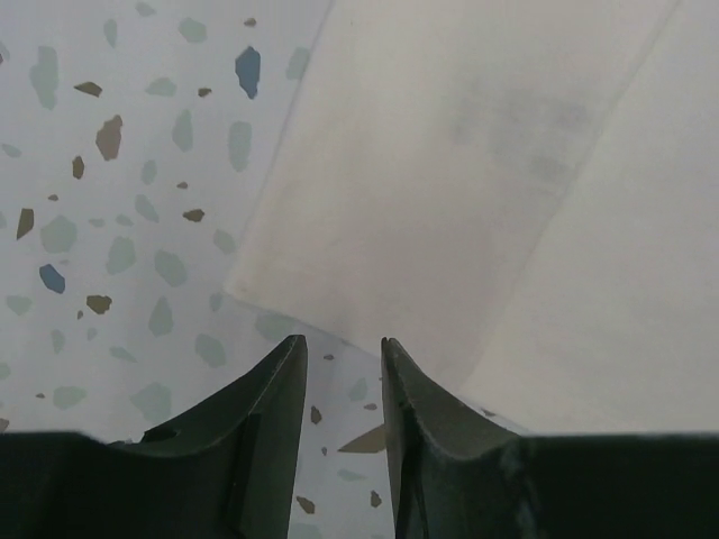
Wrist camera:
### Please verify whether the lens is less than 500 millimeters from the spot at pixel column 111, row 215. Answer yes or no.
Yes.

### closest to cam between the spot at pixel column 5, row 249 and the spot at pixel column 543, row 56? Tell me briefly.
the spot at pixel column 543, row 56

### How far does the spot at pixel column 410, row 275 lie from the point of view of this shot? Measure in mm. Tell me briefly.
Approximately 199 millimeters.

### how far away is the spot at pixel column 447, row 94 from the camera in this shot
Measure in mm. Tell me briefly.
Depth: 177 millimeters.

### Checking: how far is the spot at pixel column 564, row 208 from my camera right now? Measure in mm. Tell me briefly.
I'd estimate 184 millimeters.

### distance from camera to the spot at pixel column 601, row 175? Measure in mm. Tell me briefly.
It's about 179 millimeters away.

